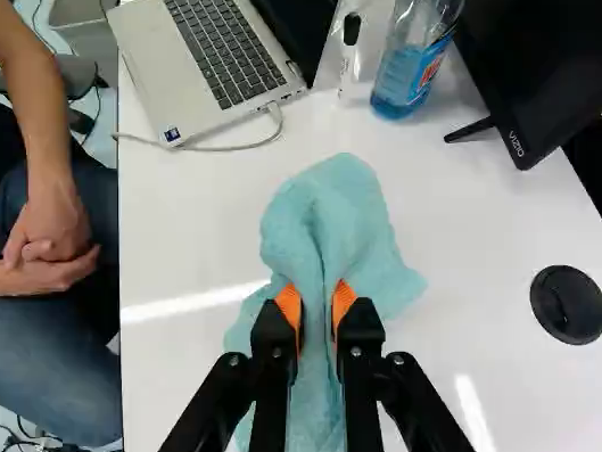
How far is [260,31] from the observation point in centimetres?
44.6

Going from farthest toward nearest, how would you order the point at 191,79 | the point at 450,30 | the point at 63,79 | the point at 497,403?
1. the point at 63,79
2. the point at 191,79
3. the point at 450,30
4. the point at 497,403

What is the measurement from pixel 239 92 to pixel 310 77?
103 millimetres

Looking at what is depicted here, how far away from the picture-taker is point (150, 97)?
0.41 meters

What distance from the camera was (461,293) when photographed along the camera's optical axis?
29.9 centimetres

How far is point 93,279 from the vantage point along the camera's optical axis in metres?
0.57

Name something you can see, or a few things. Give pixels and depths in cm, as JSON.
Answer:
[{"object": "bench", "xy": [196, 227], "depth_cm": 34.6}, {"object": "green towel", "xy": [327, 215], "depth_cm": 15.8}, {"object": "monitor", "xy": [566, 50], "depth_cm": 23.5}, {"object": "spray bottle", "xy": [404, 72], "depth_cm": 32.2}, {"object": "open laptop", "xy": [155, 63], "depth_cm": 43.2}]

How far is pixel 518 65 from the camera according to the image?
28.8 cm

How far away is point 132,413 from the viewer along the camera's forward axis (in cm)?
27.2

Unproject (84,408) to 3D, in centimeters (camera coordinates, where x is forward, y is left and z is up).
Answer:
(44.5, 36.2, -30.5)

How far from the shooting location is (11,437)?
0.94m

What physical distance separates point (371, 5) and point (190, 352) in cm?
59.8

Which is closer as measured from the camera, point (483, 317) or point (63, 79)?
point (483, 317)

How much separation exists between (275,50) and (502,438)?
565mm

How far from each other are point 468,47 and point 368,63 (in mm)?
139

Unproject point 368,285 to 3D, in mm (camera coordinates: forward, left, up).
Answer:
(187, -47, -42)

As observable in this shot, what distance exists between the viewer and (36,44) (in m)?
0.49
